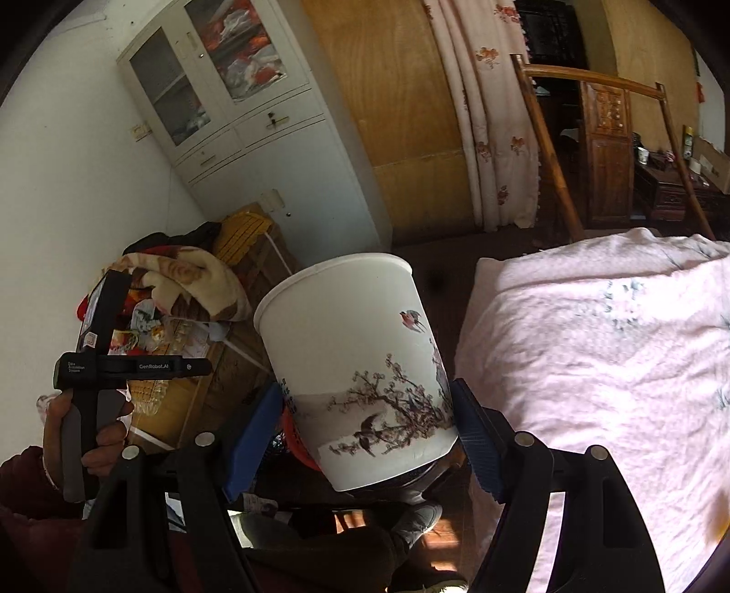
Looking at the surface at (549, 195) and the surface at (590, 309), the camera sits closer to the surface at (590, 309).
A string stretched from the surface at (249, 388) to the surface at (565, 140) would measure 325.8 centimetres.
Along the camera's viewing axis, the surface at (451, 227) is 168.1 centimetres out.
